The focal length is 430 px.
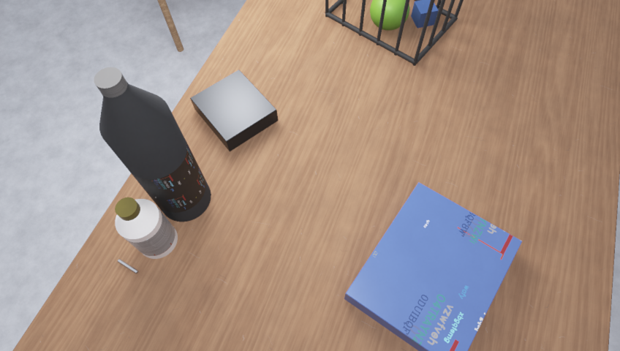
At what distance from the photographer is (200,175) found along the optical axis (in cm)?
67.5

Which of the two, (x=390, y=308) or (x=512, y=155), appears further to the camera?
(x=512, y=155)

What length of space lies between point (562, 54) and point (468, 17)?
0.207 m

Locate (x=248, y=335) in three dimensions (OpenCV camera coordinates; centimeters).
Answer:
(-9.0, 23.7, 63.2)

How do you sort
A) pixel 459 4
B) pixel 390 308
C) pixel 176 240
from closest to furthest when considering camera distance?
pixel 390 308
pixel 176 240
pixel 459 4

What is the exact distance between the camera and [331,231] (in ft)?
2.318

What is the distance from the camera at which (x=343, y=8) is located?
2.908 ft

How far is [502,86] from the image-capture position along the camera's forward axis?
33.20 inches

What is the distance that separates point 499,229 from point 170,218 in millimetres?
531

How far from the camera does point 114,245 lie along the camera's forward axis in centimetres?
70.2

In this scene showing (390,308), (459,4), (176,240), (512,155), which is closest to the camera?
(390,308)

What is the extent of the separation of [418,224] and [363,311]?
15.8cm

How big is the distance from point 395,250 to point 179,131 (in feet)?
1.180

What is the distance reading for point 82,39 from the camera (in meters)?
1.860

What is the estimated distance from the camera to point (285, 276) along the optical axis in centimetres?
67.2

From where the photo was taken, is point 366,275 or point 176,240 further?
point 176,240

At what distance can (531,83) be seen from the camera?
84.6 centimetres

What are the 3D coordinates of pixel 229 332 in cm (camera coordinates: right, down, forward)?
(-11.9, 23.3, 63.5)

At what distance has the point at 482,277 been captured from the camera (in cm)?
62.8

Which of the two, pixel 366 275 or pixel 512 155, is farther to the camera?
pixel 512 155

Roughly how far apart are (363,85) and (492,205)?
332mm

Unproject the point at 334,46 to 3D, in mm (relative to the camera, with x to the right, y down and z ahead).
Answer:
(52, -273, 901)

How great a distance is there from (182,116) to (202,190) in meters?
0.204
